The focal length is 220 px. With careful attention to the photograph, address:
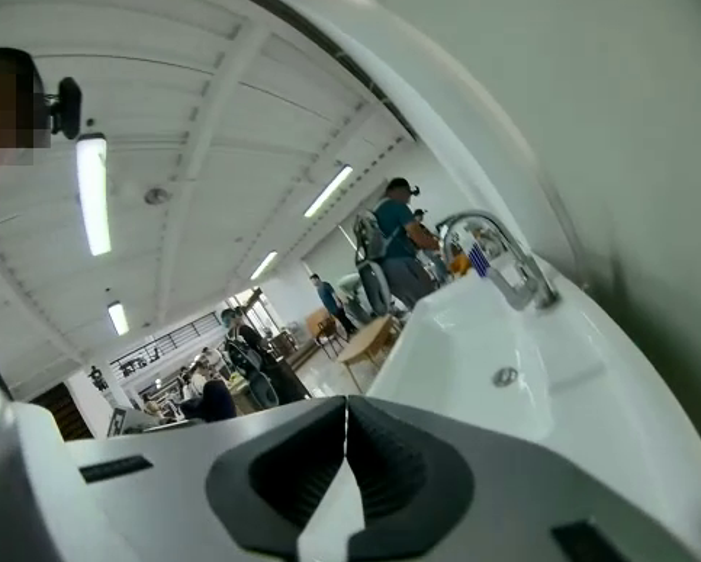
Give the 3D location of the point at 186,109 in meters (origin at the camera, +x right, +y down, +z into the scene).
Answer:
(-1.343, -1.442, 1.289)

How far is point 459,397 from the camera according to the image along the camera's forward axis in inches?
20.51

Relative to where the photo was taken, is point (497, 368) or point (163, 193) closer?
point (497, 368)

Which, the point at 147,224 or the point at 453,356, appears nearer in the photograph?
the point at 453,356

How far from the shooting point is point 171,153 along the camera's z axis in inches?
60.02

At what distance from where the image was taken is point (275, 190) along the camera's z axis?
128.87 inches

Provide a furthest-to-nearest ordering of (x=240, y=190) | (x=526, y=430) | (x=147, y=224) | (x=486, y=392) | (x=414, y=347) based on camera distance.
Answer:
(x=240, y=190), (x=147, y=224), (x=414, y=347), (x=486, y=392), (x=526, y=430)

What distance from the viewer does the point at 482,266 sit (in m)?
0.778

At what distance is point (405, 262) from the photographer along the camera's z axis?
1.639m

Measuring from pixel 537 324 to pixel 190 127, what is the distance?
2.552 meters

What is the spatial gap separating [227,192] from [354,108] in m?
2.094

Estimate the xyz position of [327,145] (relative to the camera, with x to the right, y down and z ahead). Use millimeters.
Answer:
(-346, -2089, 3088)

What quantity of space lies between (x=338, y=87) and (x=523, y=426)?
3.195m

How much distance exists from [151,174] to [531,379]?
9.346 feet

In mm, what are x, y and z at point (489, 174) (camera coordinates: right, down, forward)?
(436, -333, 589)

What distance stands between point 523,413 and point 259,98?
108.34 inches

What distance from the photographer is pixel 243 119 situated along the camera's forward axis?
5.927 ft

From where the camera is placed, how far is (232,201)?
279.1cm

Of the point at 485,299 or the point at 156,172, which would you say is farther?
the point at 156,172

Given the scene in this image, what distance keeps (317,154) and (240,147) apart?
1.340 m

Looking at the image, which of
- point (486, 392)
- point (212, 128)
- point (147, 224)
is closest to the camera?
point (486, 392)

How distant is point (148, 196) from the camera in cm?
134.7

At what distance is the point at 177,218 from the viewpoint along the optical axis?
2.004 m
